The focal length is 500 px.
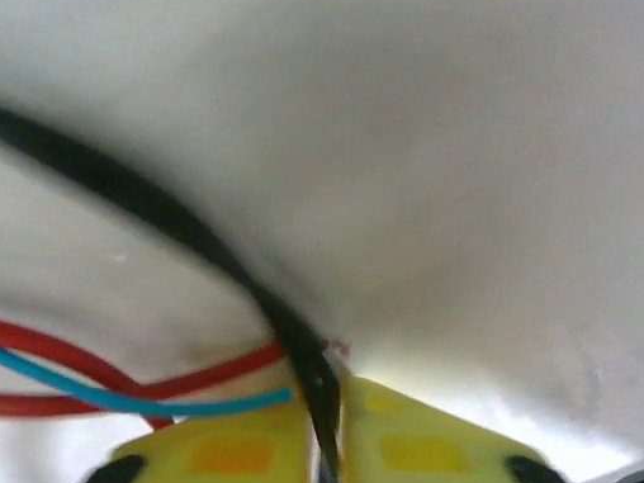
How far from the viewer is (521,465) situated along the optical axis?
6.4 centimetres

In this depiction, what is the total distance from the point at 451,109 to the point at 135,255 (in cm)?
4.6

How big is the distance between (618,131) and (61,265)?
3.07 inches

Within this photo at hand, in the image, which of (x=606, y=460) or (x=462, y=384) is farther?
(x=606, y=460)

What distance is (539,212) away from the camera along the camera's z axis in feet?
0.239

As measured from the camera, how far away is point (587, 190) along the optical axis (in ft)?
0.235

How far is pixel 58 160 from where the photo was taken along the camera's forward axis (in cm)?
6.0

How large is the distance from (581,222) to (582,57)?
2.6 centimetres

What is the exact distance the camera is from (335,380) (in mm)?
89

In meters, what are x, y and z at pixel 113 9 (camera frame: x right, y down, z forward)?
(-0.022, -0.024, 0.050)

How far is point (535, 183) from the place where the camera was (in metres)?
0.070

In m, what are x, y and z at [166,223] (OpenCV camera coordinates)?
(-0.021, -0.002, 0.067)

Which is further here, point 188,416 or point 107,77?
point 188,416

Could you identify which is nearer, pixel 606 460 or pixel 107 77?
pixel 107 77

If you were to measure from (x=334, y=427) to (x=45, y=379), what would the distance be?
48 millimetres

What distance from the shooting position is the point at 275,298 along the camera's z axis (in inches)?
3.02

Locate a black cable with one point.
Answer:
(171, 218)

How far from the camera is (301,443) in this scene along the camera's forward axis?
0.069m
